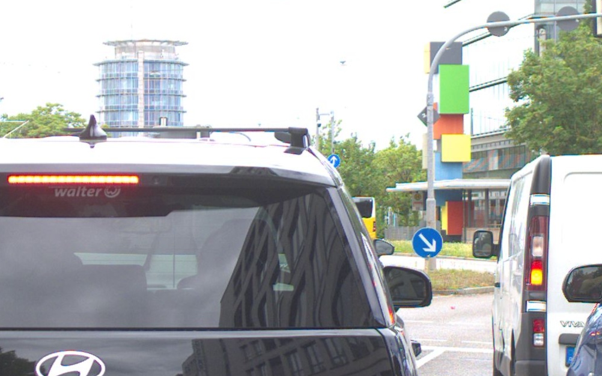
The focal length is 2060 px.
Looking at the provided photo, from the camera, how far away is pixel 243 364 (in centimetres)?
497

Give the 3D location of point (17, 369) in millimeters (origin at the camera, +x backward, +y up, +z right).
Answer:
(-4830, -424, -668)

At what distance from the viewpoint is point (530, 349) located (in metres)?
14.3

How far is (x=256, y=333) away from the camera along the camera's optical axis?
16.1ft

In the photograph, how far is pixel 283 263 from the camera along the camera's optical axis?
4.82 m

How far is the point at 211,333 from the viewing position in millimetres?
4916

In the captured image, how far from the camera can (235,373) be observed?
4.86 metres

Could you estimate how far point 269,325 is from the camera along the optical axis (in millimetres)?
4845

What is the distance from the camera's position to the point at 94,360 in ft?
15.9

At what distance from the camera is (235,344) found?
4910 mm
